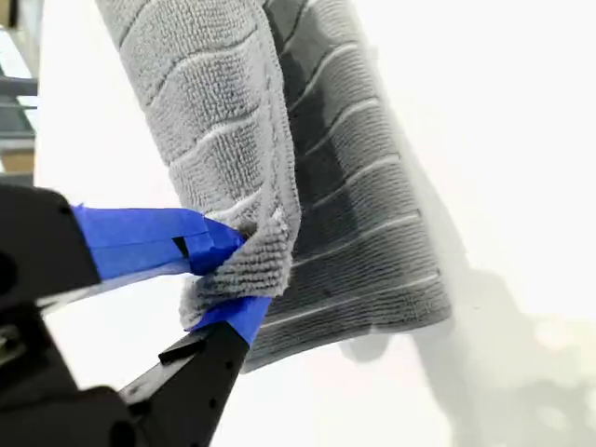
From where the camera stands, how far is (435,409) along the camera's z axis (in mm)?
199

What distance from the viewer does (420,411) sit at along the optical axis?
204mm

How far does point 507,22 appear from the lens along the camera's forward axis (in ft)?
0.503
